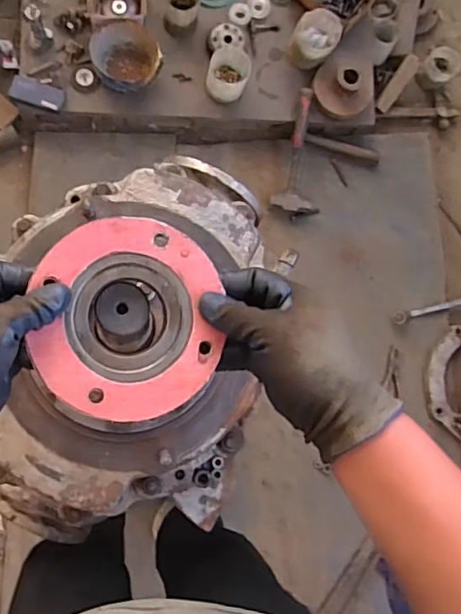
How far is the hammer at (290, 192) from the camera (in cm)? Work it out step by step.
Opposite edges: (300, 90), (306, 215)
Physical size across the view ~ 34.2 cm
Apparent size = sqrt((306 - 300)**2 + (215 - 90)**2) = 125 px
Focal length ~ 540 px
Depth = focal length * physical size / apparent size = 540 * 34.2 / 125 = 147.7 cm
